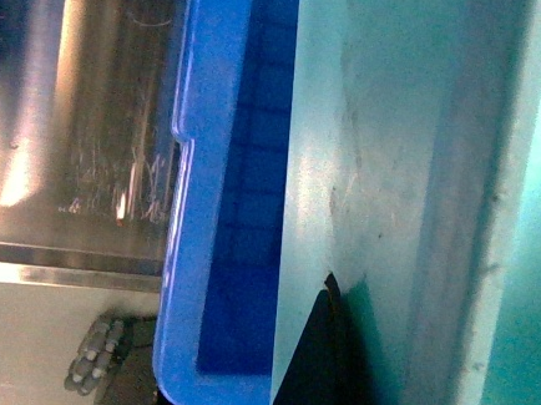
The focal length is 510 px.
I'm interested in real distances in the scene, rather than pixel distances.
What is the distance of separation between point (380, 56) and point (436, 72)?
1.7cm

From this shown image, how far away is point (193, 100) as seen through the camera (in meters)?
0.198

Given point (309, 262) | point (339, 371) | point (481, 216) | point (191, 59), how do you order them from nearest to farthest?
point (481, 216), point (339, 371), point (309, 262), point (191, 59)

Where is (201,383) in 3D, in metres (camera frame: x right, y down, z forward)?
(-0.030, 0.081, 0.227)

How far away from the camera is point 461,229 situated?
5.6 cm

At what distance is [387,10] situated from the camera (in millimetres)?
76

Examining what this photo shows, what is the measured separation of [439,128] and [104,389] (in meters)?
1.238

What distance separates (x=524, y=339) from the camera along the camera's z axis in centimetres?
17.3

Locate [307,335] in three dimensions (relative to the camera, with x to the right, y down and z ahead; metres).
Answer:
(0.006, 0.021, 0.081)

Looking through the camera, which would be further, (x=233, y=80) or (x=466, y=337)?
(x=233, y=80)

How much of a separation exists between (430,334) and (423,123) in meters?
0.027

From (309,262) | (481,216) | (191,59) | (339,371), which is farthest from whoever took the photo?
(191,59)

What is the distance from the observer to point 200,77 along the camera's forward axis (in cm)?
19.7

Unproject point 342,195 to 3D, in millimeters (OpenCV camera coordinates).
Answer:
(13, -1, 92)

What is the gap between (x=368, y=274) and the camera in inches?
3.06

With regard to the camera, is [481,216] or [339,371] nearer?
[481,216]

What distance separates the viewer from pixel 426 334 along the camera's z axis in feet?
0.197

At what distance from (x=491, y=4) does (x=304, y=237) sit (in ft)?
0.236

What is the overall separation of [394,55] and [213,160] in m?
0.138

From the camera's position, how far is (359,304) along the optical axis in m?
0.081

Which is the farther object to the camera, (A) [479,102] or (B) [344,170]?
(B) [344,170]

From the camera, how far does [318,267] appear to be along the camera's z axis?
10.3 cm

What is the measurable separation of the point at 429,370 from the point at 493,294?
13 millimetres
